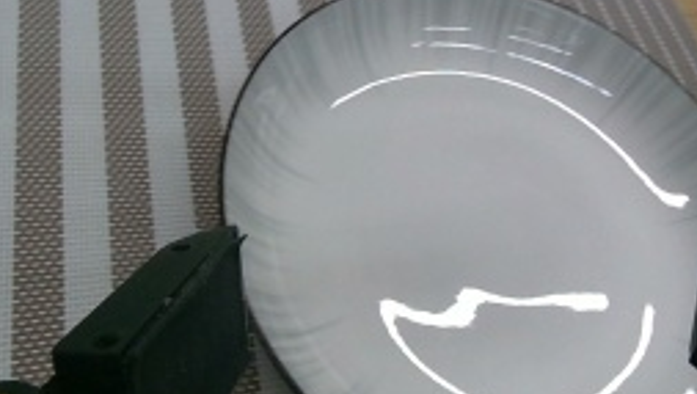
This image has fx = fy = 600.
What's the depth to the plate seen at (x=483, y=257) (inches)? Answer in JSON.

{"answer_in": 7.5}

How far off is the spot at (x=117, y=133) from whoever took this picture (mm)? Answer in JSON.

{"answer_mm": 188}

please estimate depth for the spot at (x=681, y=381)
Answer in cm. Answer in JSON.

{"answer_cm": 17.0}

